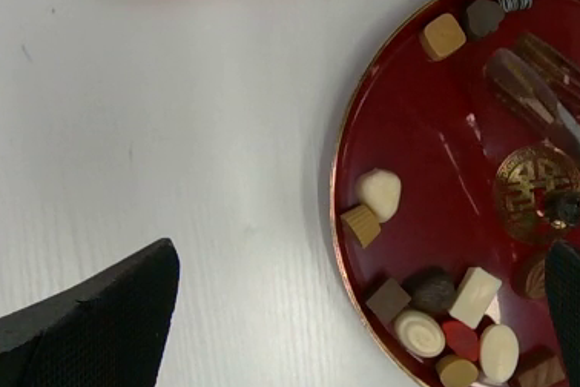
If the gold emblem slid a bit leftward in the camera's view, would the room between it and the gripper become larger or smaller?
Smaller.
If this image were spun half a turn, would the gripper appear right of the gold emblem?
Yes.
